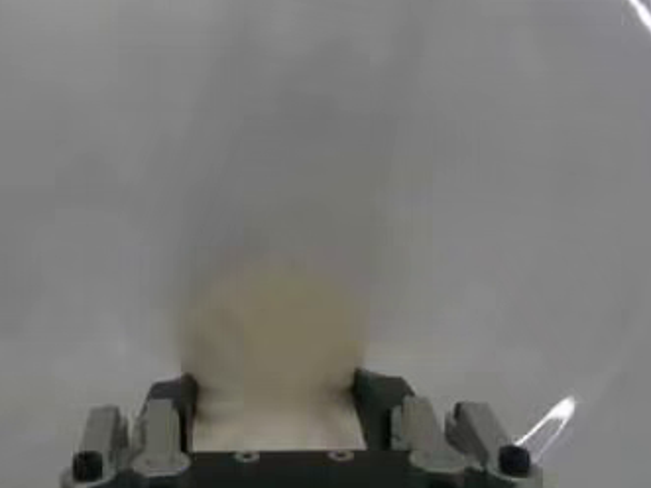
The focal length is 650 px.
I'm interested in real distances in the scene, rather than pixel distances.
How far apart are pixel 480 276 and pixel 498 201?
0.031 meters

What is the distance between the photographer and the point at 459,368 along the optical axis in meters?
0.276

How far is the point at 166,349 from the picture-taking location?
0.237m

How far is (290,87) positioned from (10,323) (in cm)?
13.2

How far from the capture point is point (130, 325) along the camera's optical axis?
23.1cm

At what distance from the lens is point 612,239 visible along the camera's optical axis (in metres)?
0.284

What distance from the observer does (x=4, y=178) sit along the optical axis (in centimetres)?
20.9

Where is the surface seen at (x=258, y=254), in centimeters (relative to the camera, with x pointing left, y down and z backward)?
(2.6, 0.4, -24.4)

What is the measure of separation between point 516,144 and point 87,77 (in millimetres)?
168

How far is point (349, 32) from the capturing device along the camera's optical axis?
244 millimetres

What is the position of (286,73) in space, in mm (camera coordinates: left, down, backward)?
(15, -63, -239)

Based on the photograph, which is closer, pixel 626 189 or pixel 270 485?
pixel 270 485

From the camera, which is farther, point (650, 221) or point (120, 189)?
point (650, 221)

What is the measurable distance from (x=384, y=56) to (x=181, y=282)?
0.115m

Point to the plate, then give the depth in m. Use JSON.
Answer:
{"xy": [10, 164], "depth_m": 0.209}

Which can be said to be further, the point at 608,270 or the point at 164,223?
the point at 608,270

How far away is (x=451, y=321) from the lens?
272 millimetres

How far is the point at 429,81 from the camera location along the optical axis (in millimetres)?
257

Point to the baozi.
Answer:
(280, 325)
